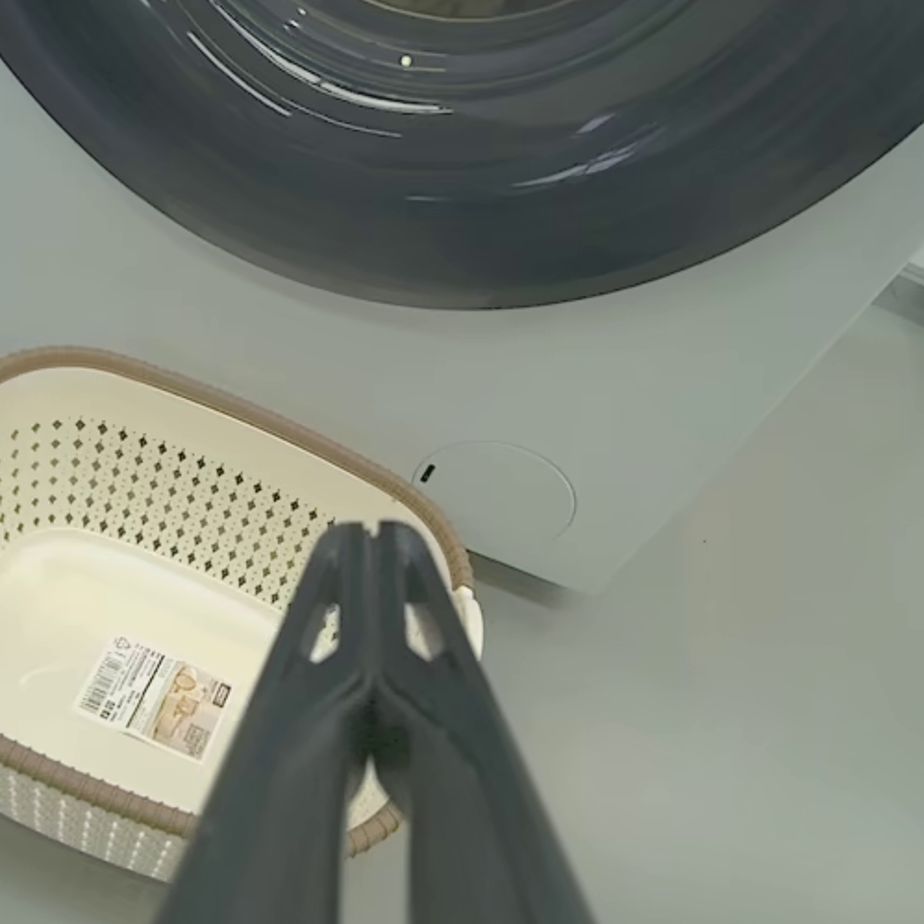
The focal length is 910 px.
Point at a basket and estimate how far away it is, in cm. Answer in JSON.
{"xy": [56, 584], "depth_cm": 57.0}
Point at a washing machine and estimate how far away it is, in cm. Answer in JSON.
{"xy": [436, 99], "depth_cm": 44.3}
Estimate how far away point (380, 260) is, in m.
0.452
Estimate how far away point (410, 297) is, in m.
0.466
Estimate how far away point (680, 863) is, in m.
0.575
